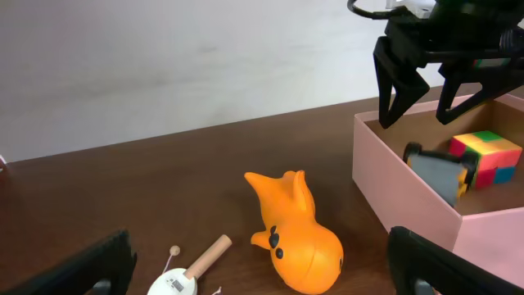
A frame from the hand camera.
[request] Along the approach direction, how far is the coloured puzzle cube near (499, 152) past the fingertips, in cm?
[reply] 20.1 cm
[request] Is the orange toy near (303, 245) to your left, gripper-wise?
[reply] no
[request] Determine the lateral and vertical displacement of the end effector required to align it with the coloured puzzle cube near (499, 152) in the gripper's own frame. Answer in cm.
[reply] right 27.4 cm; down 6.5 cm
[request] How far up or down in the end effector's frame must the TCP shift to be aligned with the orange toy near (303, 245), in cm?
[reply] down 9.9 cm
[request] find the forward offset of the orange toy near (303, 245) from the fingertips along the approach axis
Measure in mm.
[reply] 94 mm
